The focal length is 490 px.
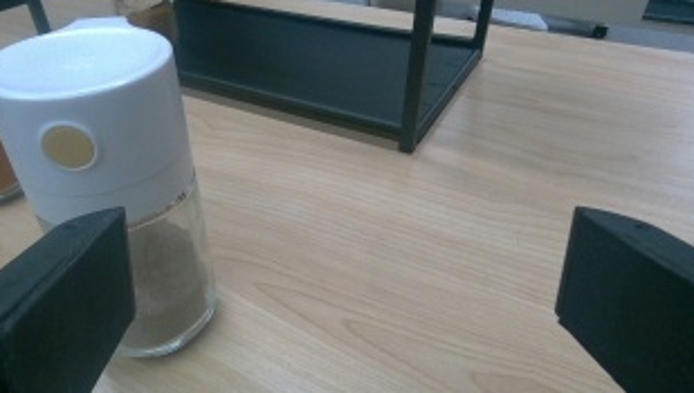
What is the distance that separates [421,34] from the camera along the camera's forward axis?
286 mm

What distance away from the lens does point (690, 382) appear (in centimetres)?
7.4

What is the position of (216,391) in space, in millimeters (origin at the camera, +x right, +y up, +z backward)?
(-56, -83, -204)

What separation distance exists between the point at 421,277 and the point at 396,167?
0.339 ft

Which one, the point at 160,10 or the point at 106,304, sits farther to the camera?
the point at 160,10

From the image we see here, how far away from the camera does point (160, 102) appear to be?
5.70 inches

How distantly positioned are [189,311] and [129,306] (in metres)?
0.122

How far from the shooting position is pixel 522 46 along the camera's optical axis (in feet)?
1.742

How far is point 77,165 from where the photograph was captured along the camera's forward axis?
138 mm

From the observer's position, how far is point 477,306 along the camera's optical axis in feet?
0.813

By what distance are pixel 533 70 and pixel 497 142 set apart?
0.485 ft

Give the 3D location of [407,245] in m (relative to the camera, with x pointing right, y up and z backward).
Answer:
(0.033, -0.028, -0.280)

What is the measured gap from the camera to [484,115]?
1.331ft

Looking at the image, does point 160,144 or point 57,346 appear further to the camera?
point 160,144

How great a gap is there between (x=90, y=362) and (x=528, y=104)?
0.413 meters

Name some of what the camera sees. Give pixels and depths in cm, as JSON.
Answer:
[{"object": "grey-brown shaker", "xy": [108, 174], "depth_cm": 14.3}]

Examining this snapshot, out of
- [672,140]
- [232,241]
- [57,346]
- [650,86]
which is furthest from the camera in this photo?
[650,86]

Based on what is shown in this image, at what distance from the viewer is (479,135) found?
0.382 meters
